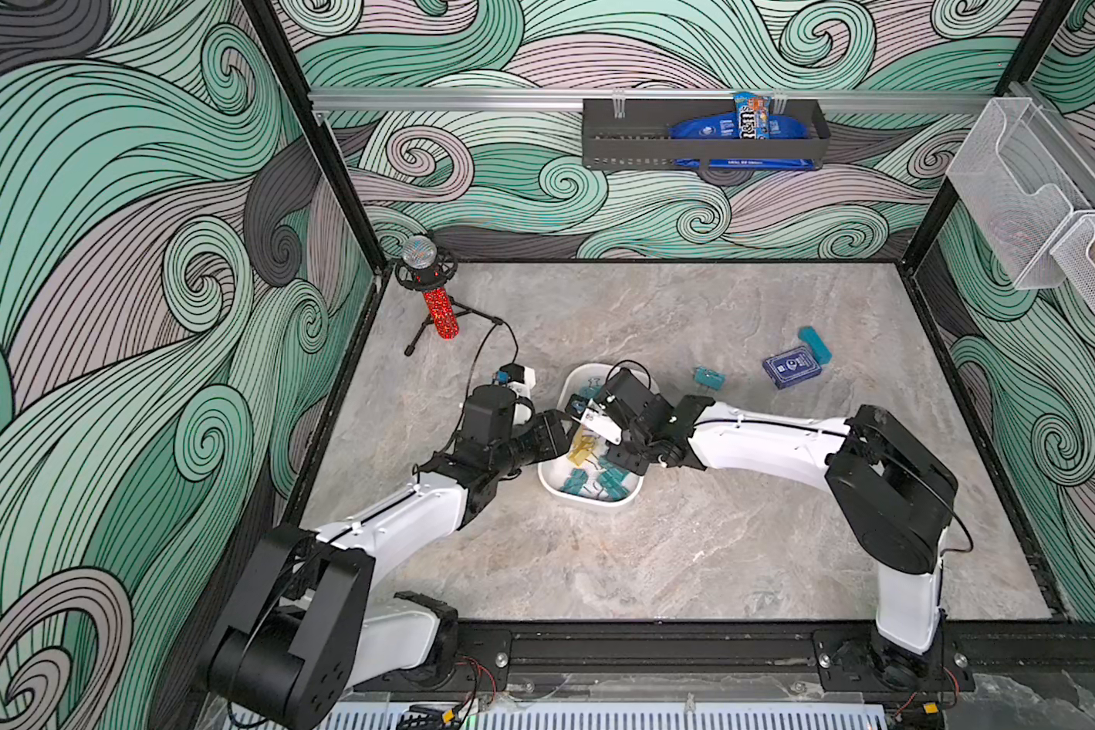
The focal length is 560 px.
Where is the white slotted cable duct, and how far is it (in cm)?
(343, 722), 71.0 cm
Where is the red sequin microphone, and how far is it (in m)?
(424, 268), 0.876 m
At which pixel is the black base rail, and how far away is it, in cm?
(989, 670), 74.7 cm
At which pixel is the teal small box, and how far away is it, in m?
(820, 351), 1.066 m
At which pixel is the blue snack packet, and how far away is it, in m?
(752, 109), 0.921 m
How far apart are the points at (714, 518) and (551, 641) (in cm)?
29.5
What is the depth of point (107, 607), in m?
0.61
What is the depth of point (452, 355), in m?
1.09
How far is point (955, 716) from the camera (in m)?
0.71
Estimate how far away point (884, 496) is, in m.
0.48
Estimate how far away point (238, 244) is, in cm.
82.6
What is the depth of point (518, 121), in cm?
103.4
